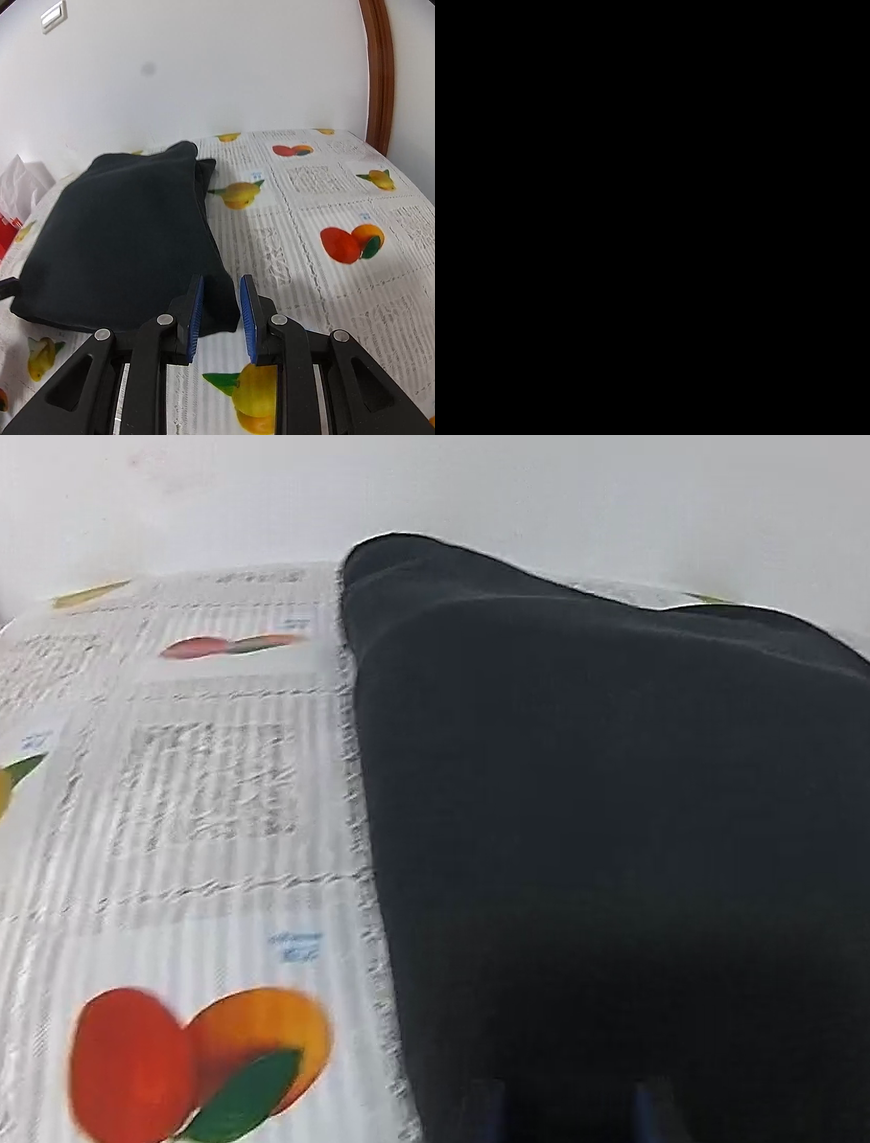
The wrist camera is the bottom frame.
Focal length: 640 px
(1) How far does the camera sit from the point at (825,593)?
Solution: 51.9 centimeters
(2) Distance of the point at (852,1046) from the lens?
Solution: 12.8 centimeters
(3) Quick one: the point at (554,910) nearer the lens than the fruit-print cloth @ (54,937)? Yes or no?
Solution: yes
(4) Estimate the camera's range to the black garment @ (684,851).
Solution: 16.6 centimeters
